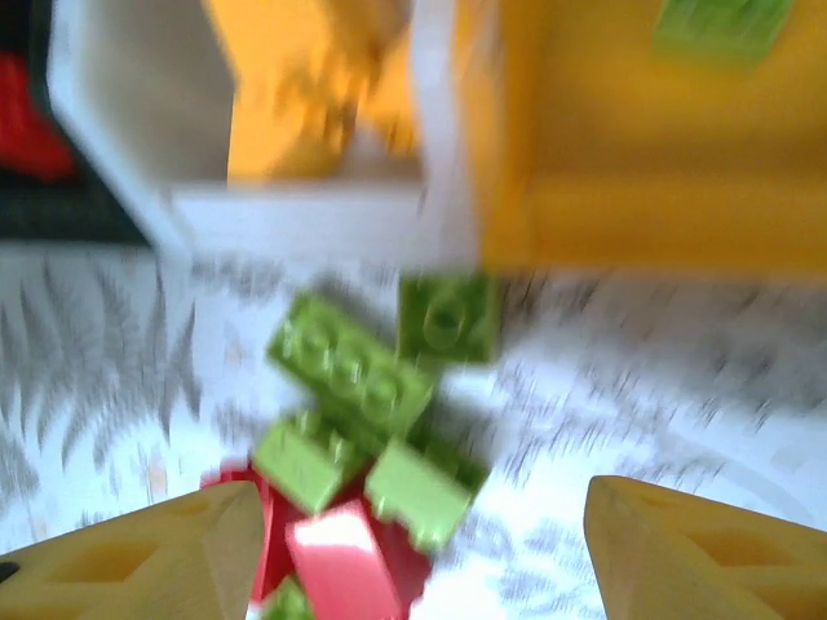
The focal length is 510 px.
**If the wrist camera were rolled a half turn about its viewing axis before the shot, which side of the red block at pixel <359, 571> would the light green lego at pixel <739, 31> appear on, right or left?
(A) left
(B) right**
(A) left

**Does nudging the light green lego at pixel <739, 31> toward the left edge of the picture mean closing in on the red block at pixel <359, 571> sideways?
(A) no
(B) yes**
(B) yes

